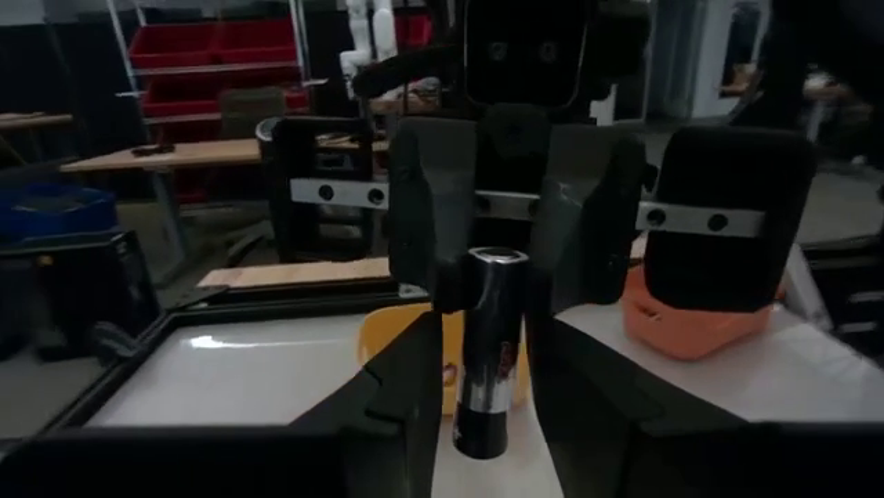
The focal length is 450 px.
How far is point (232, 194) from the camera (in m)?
3.191
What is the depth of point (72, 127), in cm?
342.7
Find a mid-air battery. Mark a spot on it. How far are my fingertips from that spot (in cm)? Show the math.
Where the fingertips would meet: pixel (486, 331), depth ≈ 11.0 cm
Mid-air battery: pixel (486, 352), depth ≈ 10.0 cm
Ahead = object depth − fingertip depth = 10.0 − 11.0 = -1.0 cm
Right of the fingertips ≈ -0.1 cm
Down from the fingertips ≈ 0.3 cm
Distance = √(ahead² + right² + down²) = √((-1.0)² + (-0.1)² + 0.3²) = 1.0 cm
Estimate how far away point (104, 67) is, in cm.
334.3
